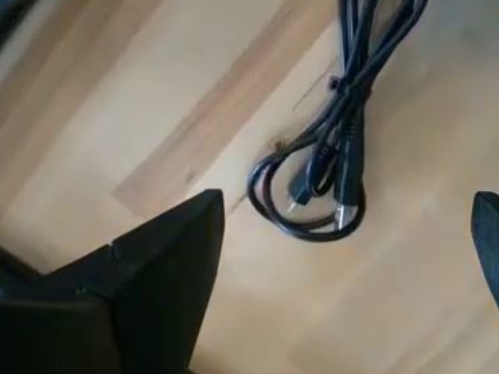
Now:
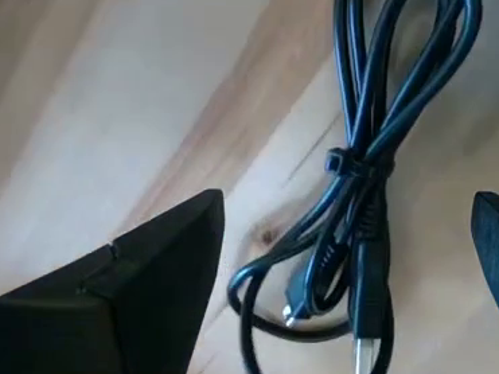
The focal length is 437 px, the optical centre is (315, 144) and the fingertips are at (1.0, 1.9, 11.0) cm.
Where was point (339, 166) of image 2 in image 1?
[337, 86]
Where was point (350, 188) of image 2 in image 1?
[342, 104]
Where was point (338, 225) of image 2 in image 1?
[331, 131]
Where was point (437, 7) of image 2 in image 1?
out of view
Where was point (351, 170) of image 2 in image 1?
[344, 90]
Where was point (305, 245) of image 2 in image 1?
[309, 142]
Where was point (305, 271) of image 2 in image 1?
[307, 165]
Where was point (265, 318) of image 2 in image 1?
[275, 206]
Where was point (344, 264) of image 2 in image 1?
[335, 160]
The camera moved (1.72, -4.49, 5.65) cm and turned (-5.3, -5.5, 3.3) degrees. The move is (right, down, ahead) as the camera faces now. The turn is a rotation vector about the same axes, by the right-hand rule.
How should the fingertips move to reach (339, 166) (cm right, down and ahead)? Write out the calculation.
In image 1: (337, 86)
Lens distortion: small
Without the rotation = (337, 86) rotated by (5.3, 5.5, -3.3) degrees = (375, 41)
Parallax in y = 41 - 166 = -125 px
Pixels from centre = 41 - 144 = -103 px
Depth = (focal length * move down - pixels from centre * move ahead) / parallax = (437 * (-4.49) - (-103) * 5.65) / (-125) = (-1962.13 - (-581.95)) / (-125) = -1380.18 / (-125) = 11.0 cm
Right of the camera = (x - centre x) * depth / focal length = (339 - 315) * 11.0 / 437 = 0.6 cm
Down from the camera = (y - centre y) * depth / focal length = (166 - 144) * 11.0 / 437 = 0.6 cm
From the fingertips = (right, down, depth) - fingertips = (0.6, 0.6, 11.0) - (1.0, 1.9, 11.0) = (-0.4, -1.3, 0.0) cm
Would the fingertips close on that exact spot? maybe
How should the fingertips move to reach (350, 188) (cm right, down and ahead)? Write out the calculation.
In image 1: (342, 104)
Lens distortion: small
Without the rotation = (342, 104) rotated by (5.3, 5.5, -3.3) degrees = (382, 59)
Parallax in y = 59 - 188 = -129 px
Pixels from centre = 59 - 144 = -85 px
Depth = (focal length * move down - pixels from centre * move ahead) / parallax = (437 * (-4.49) - (-85) * 5.65) / (-129) = (-1962.13 - (-480.25)) / (-129) = -1481.88 / (-129) = 11.5 cm
Right of the camera = (x - centre x) * depth / focal length = (350 - 315) * 11.5 / 437 = 0.9 cm
Down from the camera = (y - centre y) * depth / focal length = (188 - 144) * 11.5 / 437 = 1.2 cm
From the fingertips = (right, down, depth) - fingertips = (0.9, 1.2, 11.5) - (1.0, 1.9, 11.0) = (-0.1, -0.7, 0.5) cm
Would the fingertips close on that exact spot? maybe
